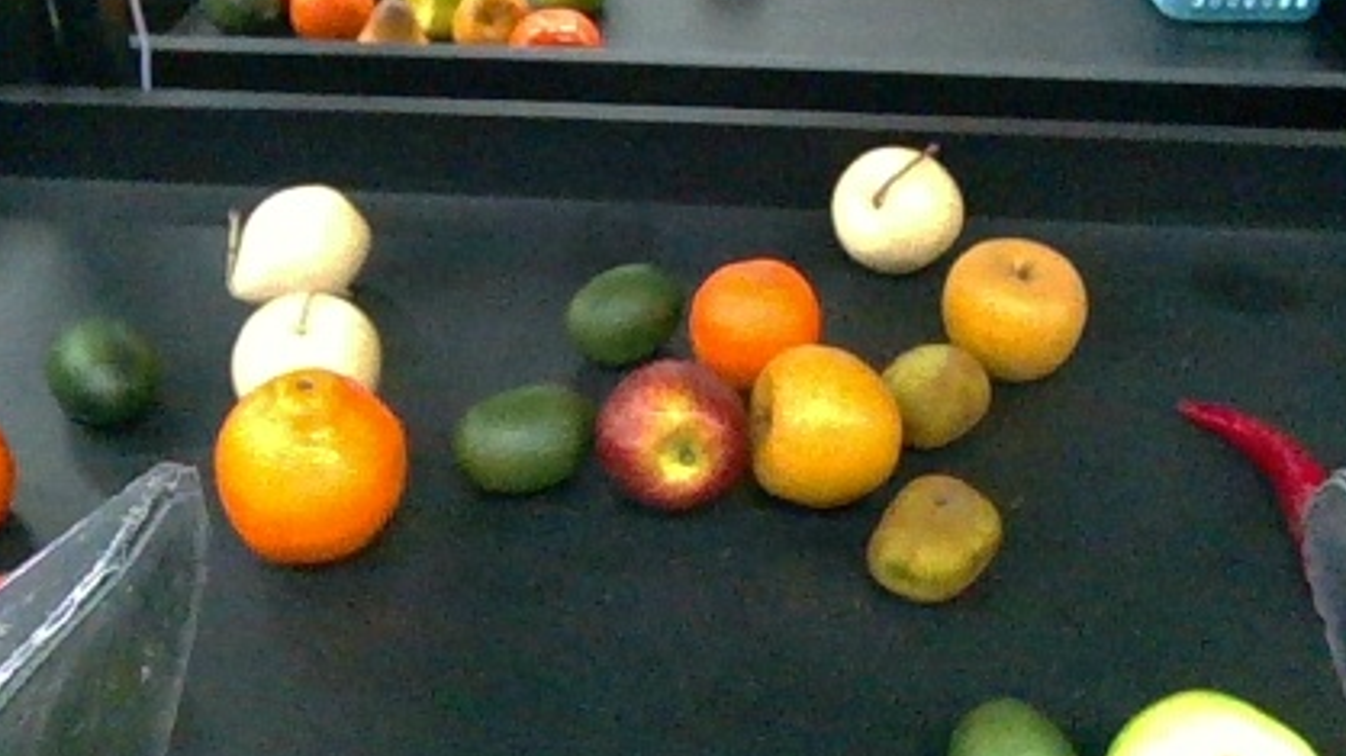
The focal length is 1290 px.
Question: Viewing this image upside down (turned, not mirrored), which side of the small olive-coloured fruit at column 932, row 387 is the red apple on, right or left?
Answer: right

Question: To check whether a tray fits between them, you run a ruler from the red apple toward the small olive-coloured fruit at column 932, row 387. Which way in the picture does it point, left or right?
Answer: right

